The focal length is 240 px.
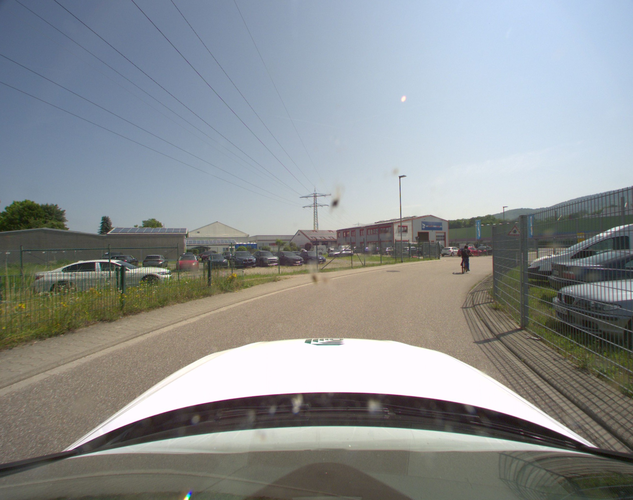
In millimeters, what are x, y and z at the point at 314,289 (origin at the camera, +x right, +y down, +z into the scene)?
(-227, 1484, 8685)

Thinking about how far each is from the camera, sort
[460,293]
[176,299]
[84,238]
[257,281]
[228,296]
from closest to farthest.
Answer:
[176,299] → [228,296] → [460,293] → [257,281] → [84,238]

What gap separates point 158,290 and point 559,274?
931 cm

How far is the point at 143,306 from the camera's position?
217 inches

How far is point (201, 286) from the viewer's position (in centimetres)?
795

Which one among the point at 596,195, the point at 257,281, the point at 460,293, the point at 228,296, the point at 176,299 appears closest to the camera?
the point at 596,195

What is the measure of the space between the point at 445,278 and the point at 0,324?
1338cm

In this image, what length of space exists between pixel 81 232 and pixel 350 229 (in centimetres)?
5296

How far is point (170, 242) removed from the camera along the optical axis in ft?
128

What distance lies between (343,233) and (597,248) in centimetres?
6614

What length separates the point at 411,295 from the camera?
755 centimetres

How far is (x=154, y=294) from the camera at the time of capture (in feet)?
21.2

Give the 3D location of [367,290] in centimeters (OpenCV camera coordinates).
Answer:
(164, 147, 836)

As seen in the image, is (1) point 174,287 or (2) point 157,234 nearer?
(1) point 174,287

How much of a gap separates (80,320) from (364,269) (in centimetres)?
1321

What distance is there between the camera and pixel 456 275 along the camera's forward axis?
42.2 ft

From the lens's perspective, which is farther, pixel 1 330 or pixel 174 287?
pixel 174 287

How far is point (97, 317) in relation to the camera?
15.8ft

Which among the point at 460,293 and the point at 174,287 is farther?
the point at 460,293

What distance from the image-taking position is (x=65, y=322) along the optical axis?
13.9 feet

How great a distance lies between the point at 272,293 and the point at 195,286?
2.37 metres

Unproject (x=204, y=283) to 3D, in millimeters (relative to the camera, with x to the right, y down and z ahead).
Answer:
(-3981, 1155, 8063)

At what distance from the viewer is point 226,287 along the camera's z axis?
8.09 metres
